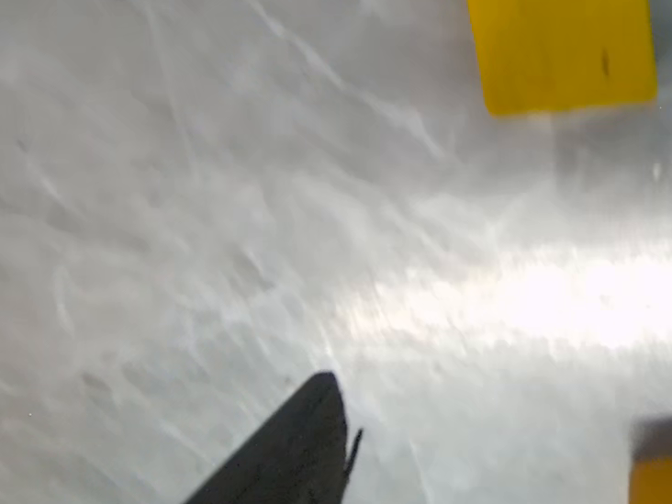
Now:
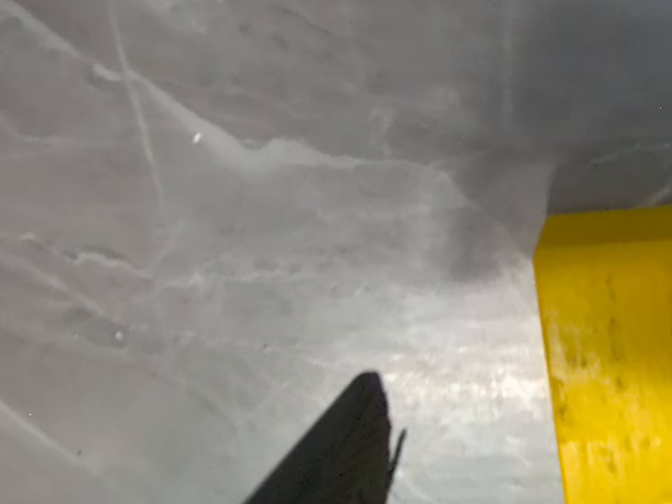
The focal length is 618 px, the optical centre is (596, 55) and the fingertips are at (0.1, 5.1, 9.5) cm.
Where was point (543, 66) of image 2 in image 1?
out of view
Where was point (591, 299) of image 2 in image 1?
out of view
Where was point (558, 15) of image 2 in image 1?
out of view
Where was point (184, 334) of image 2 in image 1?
out of view
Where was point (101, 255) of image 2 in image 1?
out of view
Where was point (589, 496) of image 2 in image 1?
[492, 0]
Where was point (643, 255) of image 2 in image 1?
out of view
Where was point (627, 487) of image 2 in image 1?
out of view
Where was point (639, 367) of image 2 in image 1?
out of view
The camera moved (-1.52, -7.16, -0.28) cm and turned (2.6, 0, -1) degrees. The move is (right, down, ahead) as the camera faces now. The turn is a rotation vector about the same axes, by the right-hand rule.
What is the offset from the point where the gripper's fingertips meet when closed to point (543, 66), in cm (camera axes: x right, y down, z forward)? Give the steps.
Match in image 1: out of view, so can't triangulate
Depth by eye ≈ 10.4 cm
Right of the camera = (x − centre x) × depth ÷ focal length = (543 − 596) × 10.4 ÷ 618 = -0.9 cm
Down from the camera = (y − centre y) × depth ÷ focal length = (66 − 55) × 10.4 ÷ 618 = 0.2 cm
From the fingertips = (right, down, depth) − fingertips = (-0.9, 0.2, 10.4) − (0.1, 5.1, 9.5) = (-1.0, -4.9, 0.9) cm
If I closed now, would that point be between the fingertips? no
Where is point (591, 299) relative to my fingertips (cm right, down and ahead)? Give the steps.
Match in image 1: out of view, so can't triangulate
Depth by eye ≈ 9.6 cm
Right of the camera ≈ -0.1 cm
Down from the camera ≈ 3.5 cm
From the fingertips = (right, down, depth) − fingertips = (-0.1, 3.5, 9.6) − (0.1, 5.1, 9.5) = (-0.2, -1.6, 0.1) cm
If I closed now, would that point be between the fingertips? maybe
